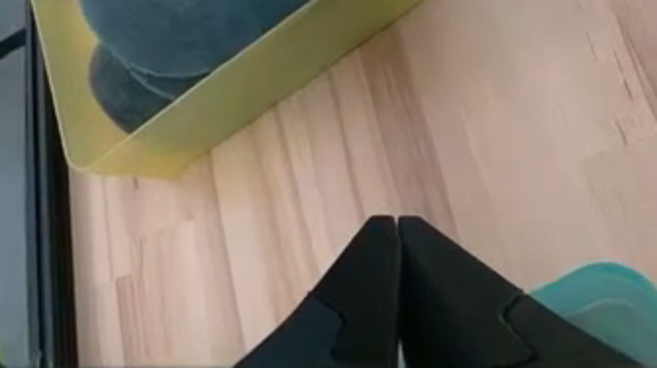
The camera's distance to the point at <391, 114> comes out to 0.371 meters.
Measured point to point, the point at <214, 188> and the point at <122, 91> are 0.085 meters apart.
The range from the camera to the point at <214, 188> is 0.420 meters.
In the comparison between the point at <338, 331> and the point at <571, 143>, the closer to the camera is the point at <338, 331>.
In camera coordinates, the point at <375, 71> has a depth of 0.383 meters.
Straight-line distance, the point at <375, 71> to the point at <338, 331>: 0.328 meters.
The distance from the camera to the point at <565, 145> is 0.321 meters.
